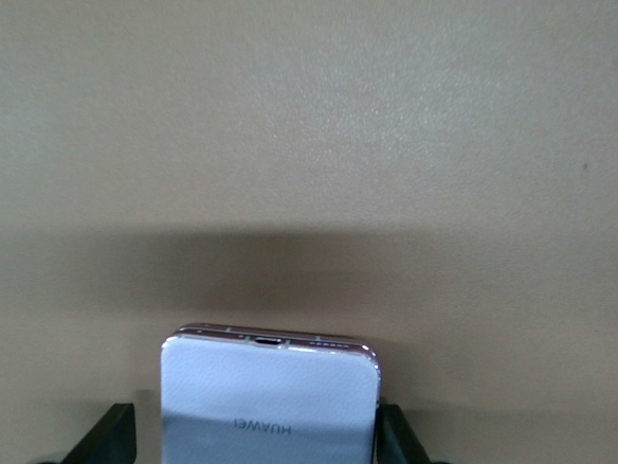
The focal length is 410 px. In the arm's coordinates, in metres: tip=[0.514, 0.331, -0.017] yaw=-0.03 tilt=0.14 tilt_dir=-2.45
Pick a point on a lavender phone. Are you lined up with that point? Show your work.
Lavender phone: at (270, 425)
Where the gripper would land: (256, 414)
Gap right in the picture ~ 0.010 m
Gap up in the picture ~ 0.010 m (as if seen from straight overhead; perspective puts the point's pixel below the landing spot)
Picture right, in the arm's axes = (cos(yaw), sin(yaw)) = (cos(-0.03), sin(-0.03)) = (1.000, -0.030)
Picture up, in the arm's axes = (-sin(yaw), cos(yaw)) = (0.030, 1.000)
Move = gap right * picture right + gap up * picture up = 0.010 * (1.000, -0.030) + 0.010 * (0.030, 1.000) = (0.010, 0.010) m
Target = tip + move = (0.514, 0.331) + (0.010, 0.010) = (0.524, 0.341) m
Length of the move = sqrt(0.010**2 + 0.010**2) = 0.014 m
Lined up (within 0.02 m)? 0.014 < 0.02, so yes
